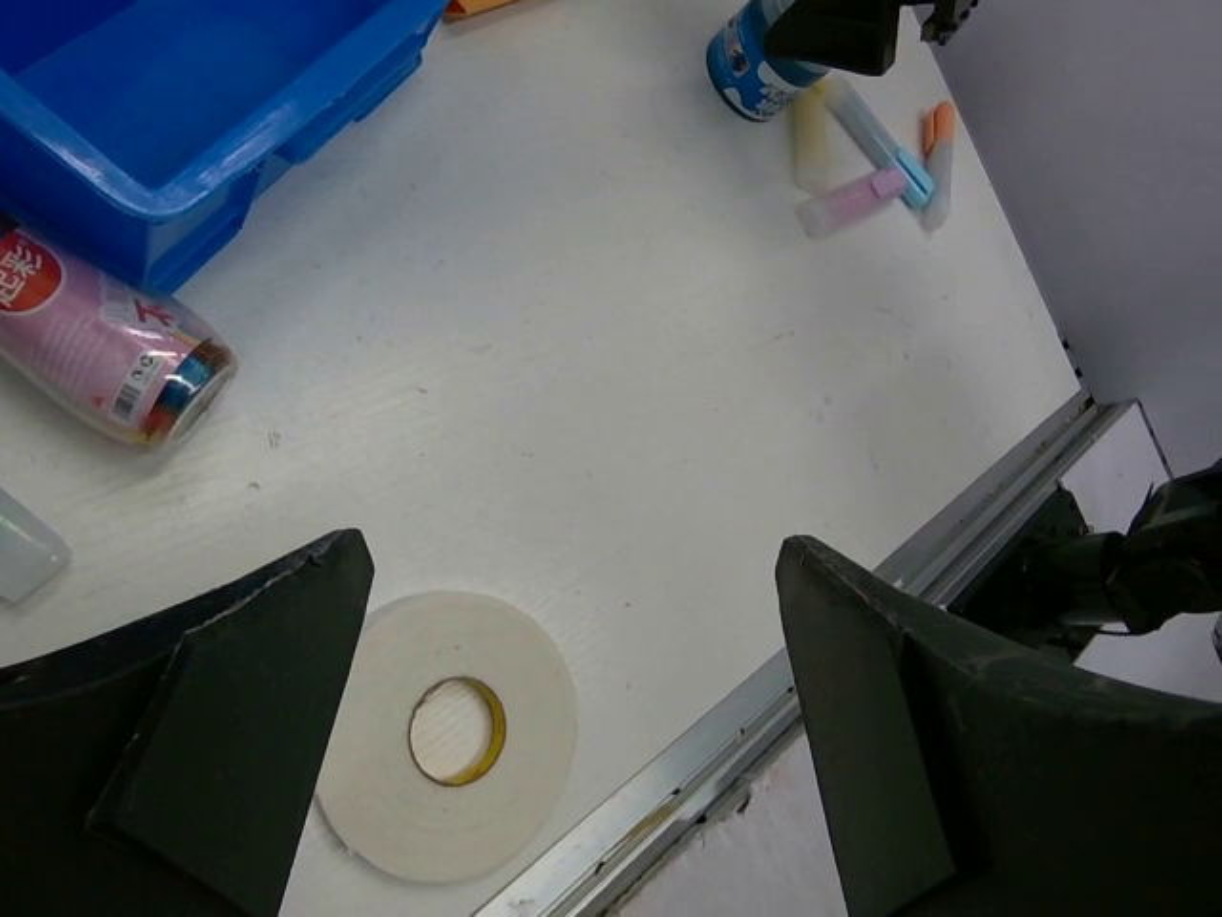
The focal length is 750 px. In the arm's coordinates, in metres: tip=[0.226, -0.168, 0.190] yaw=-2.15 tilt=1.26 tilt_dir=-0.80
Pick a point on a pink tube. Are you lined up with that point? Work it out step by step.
Pink tube: at (105, 352)
Where the gripper would land, going straight down: (339, 623)
Gap right in the picture: about -0.090 m
Gap up in the picture: about 0.074 m
Picture right, in the arm's axes = (cos(yaw), sin(yaw)) = (cos(-2.15), sin(-2.15)) = (-0.547, -0.837)
Picture up, in the arm's axes = (-sin(yaw), cos(yaw)) = (0.837, -0.547)
Move = gap right * picture right + gap up * picture up = -0.090 * (-0.547, -0.837) + 0.074 * (0.837, -0.547) = (0.111, 0.035) m
New position = tip + move = (0.226, -0.168) + (0.111, 0.035) = (0.337, -0.133) m
Length of the move = sqrt(0.111^2 + 0.035^2) = 0.116 m
Lined up (within 0.02 m)? 0.116 >= 0.02, so no
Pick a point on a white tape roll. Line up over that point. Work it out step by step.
White tape roll: at (443, 730)
Where the gripper would land, going straight down: (339, 623)
Gap right in the picture: about 0.045 m
Gap up in the picture: about -0.040 m
Picture right, in the arm's axes = (cos(yaw), sin(yaw)) = (cos(-2.15), sin(-2.15)) = (-0.547, -0.837)
Picture up, in the arm's axes = (-sin(yaw), cos(yaw)) = (0.837, -0.547)
Move = gap right * picture right + gap up * picture up = 0.045 * (-0.547, -0.837) + (-0.040) * (0.837, -0.547) = (-0.058, -0.016) m
New position = tip + move = (0.226, -0.168) + (-0.058, -0.016) = (0.168, -0.184) m
Length of the move = sqrt((-0.058)^2 + (-0.016)^2) = 0.060 m
Lined up before the move (within 0.02 m)? 0.060 >= 0.02, so no
